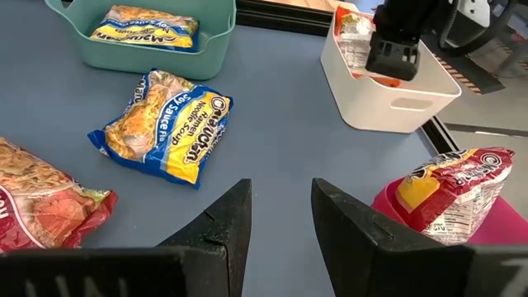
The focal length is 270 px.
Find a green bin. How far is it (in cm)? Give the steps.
Position in the image: (107, 54)
Edge pixels: (73, 40), (228, 40)
Span in the image = 228 - 73 = 155 px
Real span ≈ 17.7 cm
Depth = focal length × real span / span in the image = 270 × 17.7 / 155 = 30.8 cm
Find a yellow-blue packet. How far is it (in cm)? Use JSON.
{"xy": [160, 139], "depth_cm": 26.1}
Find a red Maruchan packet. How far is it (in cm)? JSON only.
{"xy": [448, 192], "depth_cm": 20.5}
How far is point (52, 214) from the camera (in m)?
0.191
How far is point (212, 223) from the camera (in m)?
0.069
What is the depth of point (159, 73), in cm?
30.8
